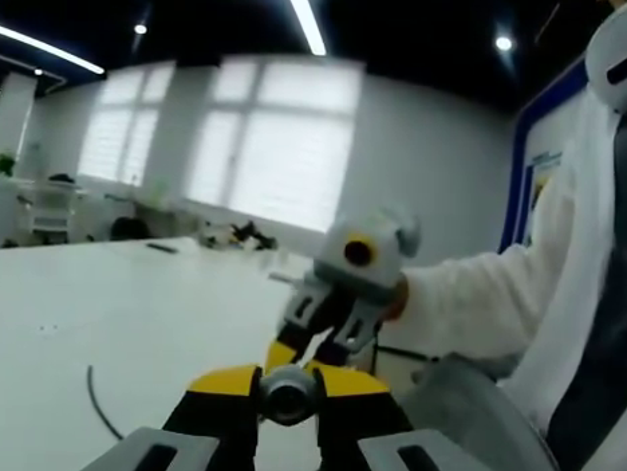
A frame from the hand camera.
The depth of the spot at (228, 356) is 1.9 feet.
The estimated depth of the spot at (300, 171) from the camera is 8.4 feet.
As far as I can tell, the spot at (144, 152) is 9.2 feet from the camera.
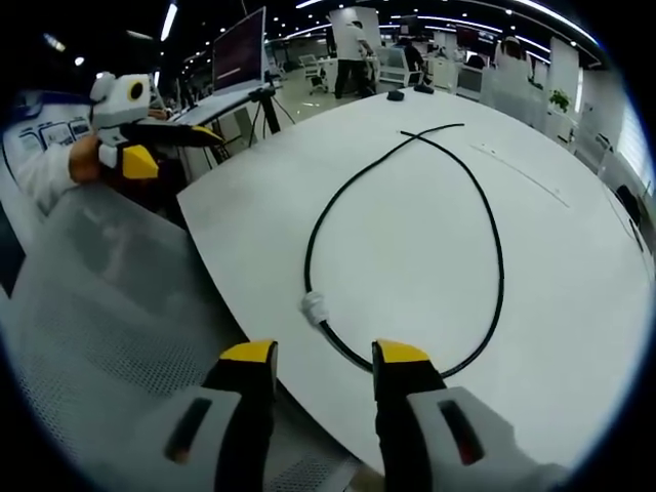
The depth of the spot at (475, 171) is 1.1 feet.
The estimated depth of the spot at (150, 290) from the camera is 0.6 feet.
As far as I can tell, the spot at (334, 62) is 9.1 feet from the camera.
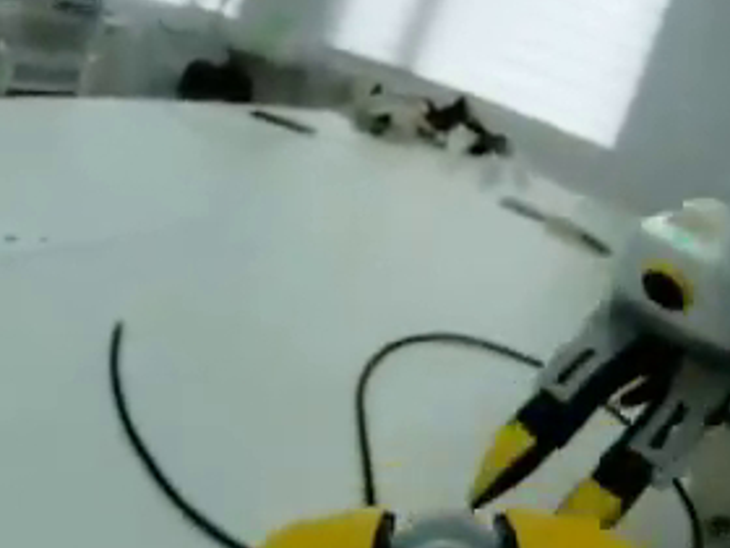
The depth of the spot at (603, 186) is 7.4 feet.
The estimated depth of the spot at (522, 364) from the camera is 1.7 feet.
As far as I can tell, the spot at (303, 348) is 1.5 feet from the camera.
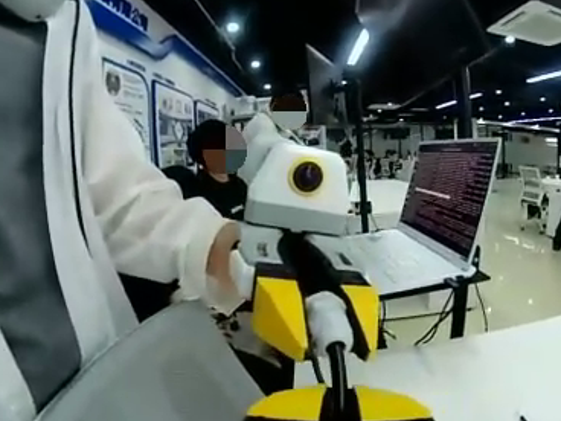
The depth of the spot at (464, 131) is 1.9 feet.
The estimated depth of the spot at (558, 106) from the camera is 13.1 feet.
As far as I can tell, the spot at (511, 34) is 7.7 feet from the camera.
